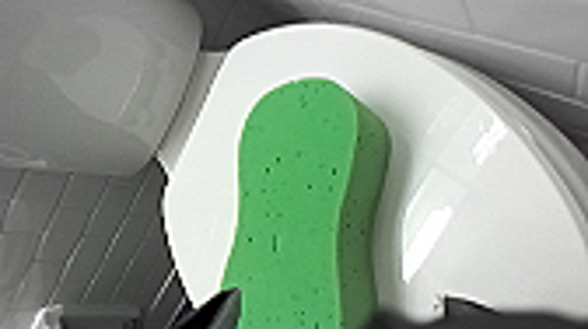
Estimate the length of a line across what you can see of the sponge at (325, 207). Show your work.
True size ≈ 10.8 cm
Edge pixels: (241, 199), (373, 212)
Size in pixels = √((373 - 241)² + (212 - 199)²) = 133 px
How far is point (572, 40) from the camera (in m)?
0.220
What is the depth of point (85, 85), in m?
0.437
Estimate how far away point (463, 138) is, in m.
0.220
